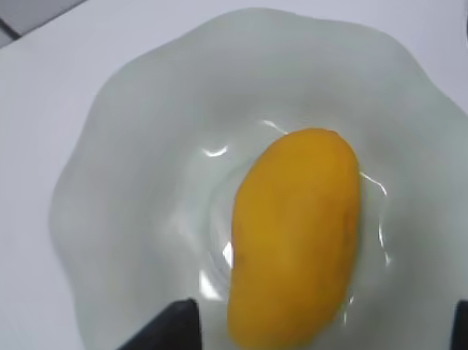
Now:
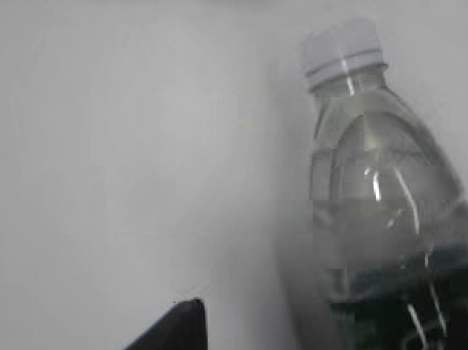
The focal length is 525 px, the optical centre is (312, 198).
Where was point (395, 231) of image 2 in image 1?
out of view
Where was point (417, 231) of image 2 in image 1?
out of view
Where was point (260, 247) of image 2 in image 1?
out of view
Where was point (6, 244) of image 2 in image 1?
out of view
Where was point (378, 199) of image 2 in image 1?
out of view
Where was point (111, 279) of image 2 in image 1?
out of view
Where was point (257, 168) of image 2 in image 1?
out of view
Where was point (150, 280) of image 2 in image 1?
out of view
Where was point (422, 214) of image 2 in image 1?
out of view
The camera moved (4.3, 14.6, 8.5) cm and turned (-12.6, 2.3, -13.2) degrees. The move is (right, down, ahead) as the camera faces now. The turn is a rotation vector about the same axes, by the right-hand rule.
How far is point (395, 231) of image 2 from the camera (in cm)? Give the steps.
Match in image 1: out of view, so can't triangulate
Estimated depth ≈ 18.1 cm
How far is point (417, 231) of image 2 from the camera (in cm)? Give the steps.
Match in image 1: out of view, so can't triangulate
Estimated depth ≈ 18.1 cm
